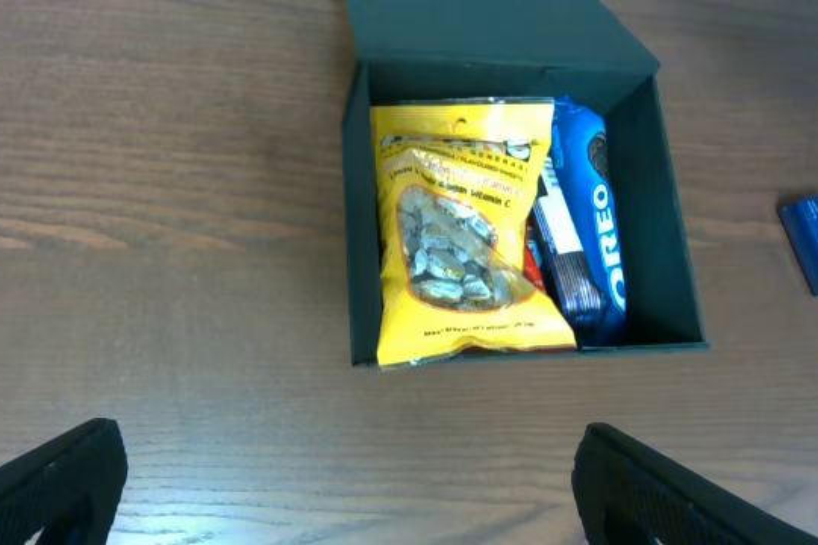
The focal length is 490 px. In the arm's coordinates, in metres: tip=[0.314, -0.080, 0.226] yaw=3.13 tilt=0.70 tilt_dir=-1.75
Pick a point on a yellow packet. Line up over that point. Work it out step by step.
Yellow packet: at (461, 152)
Where the gripper would land: (292, 407)
Error right in the image ≈ 0.088 m
Error up in the image ≈ 0.146 m
Image right, in the arm's axes = (cos(yaw), sin(yaw)) = (cos(3.13), sin(3.13)) = (-1.000, 0.012)
Image up, in the arm's axes = (-sin(yaw), cos(yaw)) = (-0.012, -1.000)
Move = error right × image right + error up × image up = 0.088 × (-1.000, 0.012) + 0.146 × (-0.012, -1.000) = (-0.090, -0.145) m
New position = tip + move = (0.314, -0.080) + (-0.090, -0.145) = (0.224, -0.225) m
Length of the move = √((-0.090)² + (-0.145)²) = 0.171 m
Lined up to begin with (within 0.02 m)? 0.171 ≥ 0.02, so no
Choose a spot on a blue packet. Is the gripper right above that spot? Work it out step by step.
Blue packet: at (579, 144)
Where the gripper would land: (292, 407)
Error right in the image ≈ 0.187 m
Error up in the image ≈ 0.177 m
Image right, in the arm's axes = (cos(yaw), sin(yaw)) = (cos(3.13), sin(3.13)) = (-1.000, 0.012)
Image up, in the arm's axes = (-sin(yaw), cos(yaw)) = (-0.012, -1.000)
Move = error right × image right + error up × image up = 0.187 × (-1.000, 0.012) + 0.177 × (-0.012, -1.000) = (-0.189, -0.175) m
New position = tip + move = (0.314, -0.080) + (-0.189, -0.175) = (0.125, -0.255) m
Length of the move = √((-0.189)² + (-0.175)²) = 0.258 m
Lined up (within 0.02 m)? 0.258 ≥ 0.02, so no
